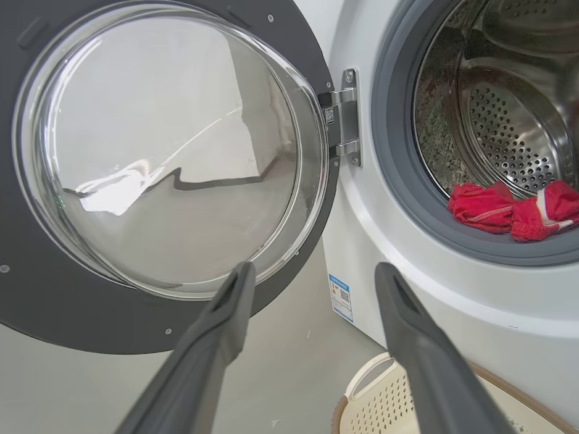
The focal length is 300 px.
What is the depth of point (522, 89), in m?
0.539
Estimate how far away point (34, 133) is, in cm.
24.0
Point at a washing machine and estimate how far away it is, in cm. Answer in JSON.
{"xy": [378, 104], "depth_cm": 40.4}
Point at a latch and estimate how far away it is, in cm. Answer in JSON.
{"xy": [339, 100], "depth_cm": 42.5}
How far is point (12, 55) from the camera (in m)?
0.225
